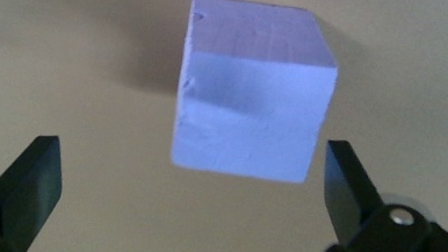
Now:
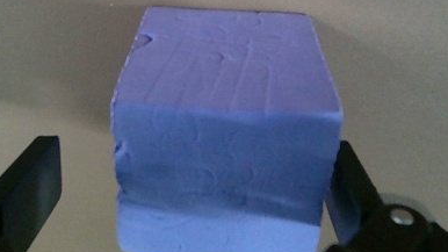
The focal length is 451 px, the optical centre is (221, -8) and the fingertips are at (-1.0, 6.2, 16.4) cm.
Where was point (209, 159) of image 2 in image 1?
[247, 95]
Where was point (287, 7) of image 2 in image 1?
[294, 4]
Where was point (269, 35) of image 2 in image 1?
[284, 21]
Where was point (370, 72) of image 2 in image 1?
[353, 56]
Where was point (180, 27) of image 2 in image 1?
[221, 10]
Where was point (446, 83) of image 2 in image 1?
[407, 67]
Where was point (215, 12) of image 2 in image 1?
[244, 3]
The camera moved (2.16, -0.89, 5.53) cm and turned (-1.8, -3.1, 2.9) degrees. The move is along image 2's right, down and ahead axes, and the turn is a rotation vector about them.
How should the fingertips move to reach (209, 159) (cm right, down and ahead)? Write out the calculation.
Match in image 1: (247, 95)
Lens distortion: small
Corrected for the turn = (247, 95) rotated by (1.8, 3.1, -2.9) degrees = (276, 79)
Disparity in y = 79 - 159 = -80 px
Pixels from centre = 79 - (-8) = 87 px
Depth = (focal length * move down - pixels from centre * move ahead) / disparity = (451 * (-0.89) - 87 * 5.53) / (-80) = (-401.39 - 481.11) / (-80) = -882.5 / (-80) = 11.0 cm
Right of the camera = (x - centre x) * depth / focal length = (209 - 221) * 11.0 / 451 = -0.3 cm
Down from the camera = (y - centre y) * depth / focal length = (159 - (-8)) * 11.0 / 451 = 4.1 cm
From the fingertips = (right, down, depth) - fingertips = (-0.3, 4.1, 11.0) - (-1.0, 6.2, 16.4) = (0.7, -2.1, -5.4) cm
Between the fingers? no
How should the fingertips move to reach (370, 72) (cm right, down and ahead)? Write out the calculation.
Match in image 1: (353, 56)
Lens distortion: small
Corrected for the turn = (353, 56) rotated by (1.8, 3.1, -2.9) degrees = (382, 35)
Disparity in y = 35 - 72 = -37 px
Pixels from centre = 35 - (-8) = 43 px
Depth = (focal length * move down - pixels from centre * move ahead) / disparity = (451 * (-0.89) - 43 * 5.53) / (-37) = (-401.39 - 237.79) / (-37) = -639.18 / (-37) = 17.3 cm
Right of the camera = (x - centre x) * depth / focal length = (370 - 221) * 17.3 / 451 = 5.7 cm
Down from the camera = (y - centre y) * depth / focal length = (72 - (-8)) * 17.3 / 451 = 3.1 cm
From the fingertips = (right, down, depth) - fingertips = (5.7, 3.1, 17.3) - (-1.0, 6.2, 16.4) = (6.7, -3.1, 0.9) cm
Between the fingers? no
